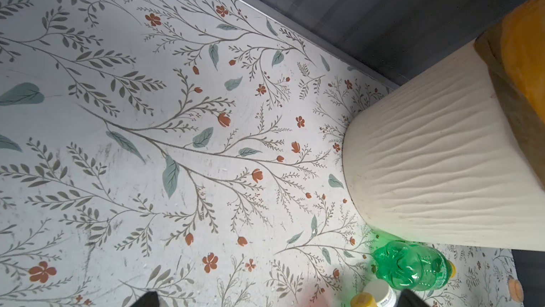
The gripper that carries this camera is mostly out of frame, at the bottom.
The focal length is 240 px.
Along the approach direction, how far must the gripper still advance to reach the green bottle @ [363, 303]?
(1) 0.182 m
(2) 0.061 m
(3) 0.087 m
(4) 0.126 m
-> 4
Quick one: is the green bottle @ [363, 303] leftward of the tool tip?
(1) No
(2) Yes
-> 1
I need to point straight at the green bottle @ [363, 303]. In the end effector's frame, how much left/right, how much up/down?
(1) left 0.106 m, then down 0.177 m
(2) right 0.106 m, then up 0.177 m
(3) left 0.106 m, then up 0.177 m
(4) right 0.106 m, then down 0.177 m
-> 4
